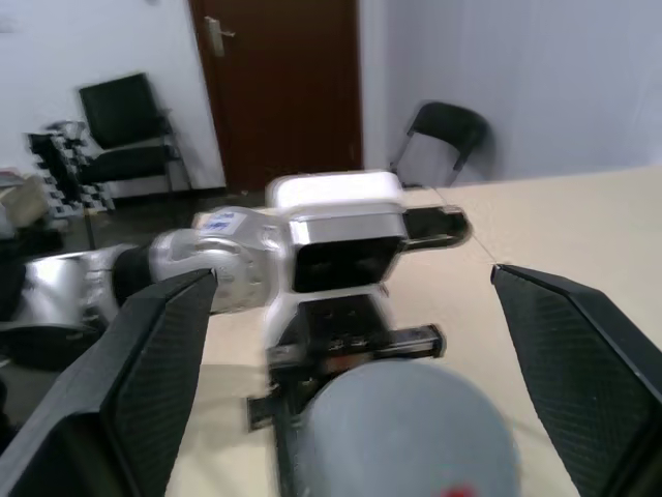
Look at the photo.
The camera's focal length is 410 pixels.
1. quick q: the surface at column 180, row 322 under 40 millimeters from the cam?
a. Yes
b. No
b
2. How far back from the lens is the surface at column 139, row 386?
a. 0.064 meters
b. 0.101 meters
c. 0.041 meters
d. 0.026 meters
a
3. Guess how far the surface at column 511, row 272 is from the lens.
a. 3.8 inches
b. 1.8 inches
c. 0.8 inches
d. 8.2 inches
a
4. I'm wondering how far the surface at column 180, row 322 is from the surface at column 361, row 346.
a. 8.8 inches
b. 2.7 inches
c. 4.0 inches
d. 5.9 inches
c
